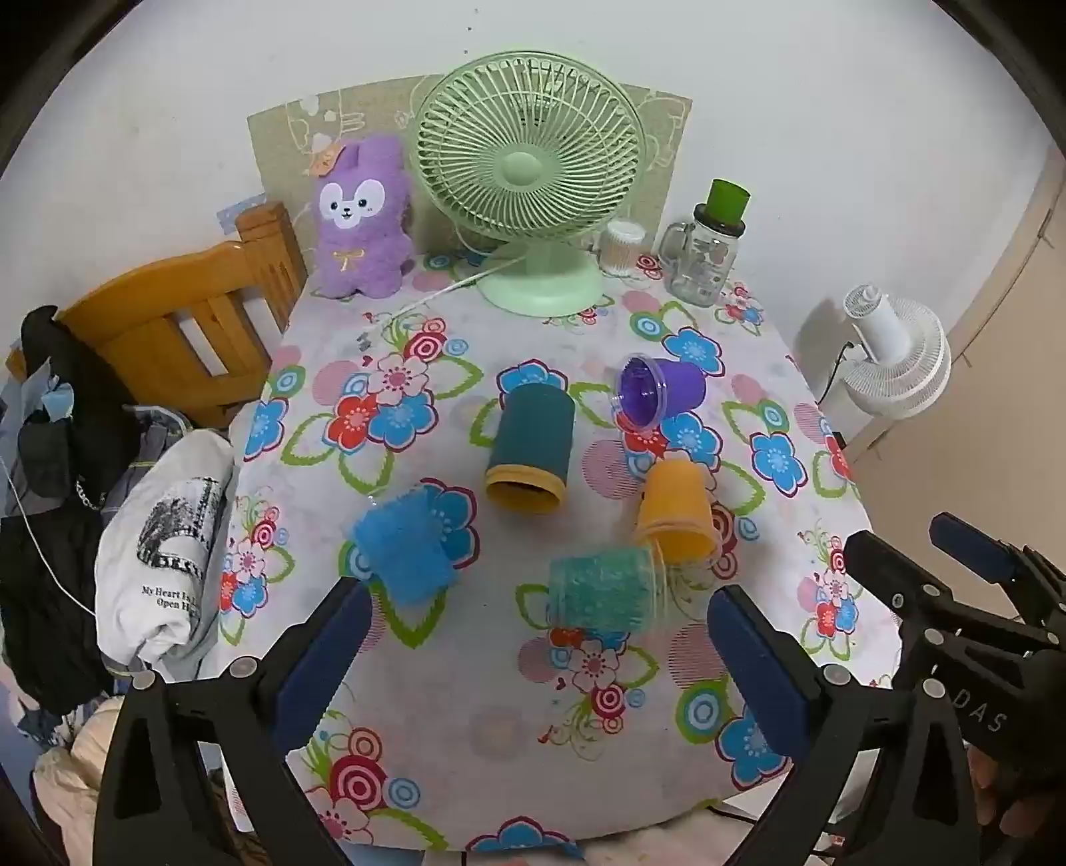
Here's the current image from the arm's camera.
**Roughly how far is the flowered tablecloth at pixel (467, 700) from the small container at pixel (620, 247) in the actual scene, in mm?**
571 mm.

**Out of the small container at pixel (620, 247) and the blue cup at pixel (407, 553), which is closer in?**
The blue cup.

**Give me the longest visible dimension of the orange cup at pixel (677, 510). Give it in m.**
0.091 m.

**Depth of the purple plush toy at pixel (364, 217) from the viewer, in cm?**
40.5 cm.

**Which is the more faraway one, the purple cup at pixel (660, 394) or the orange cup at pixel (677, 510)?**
The purple cup.

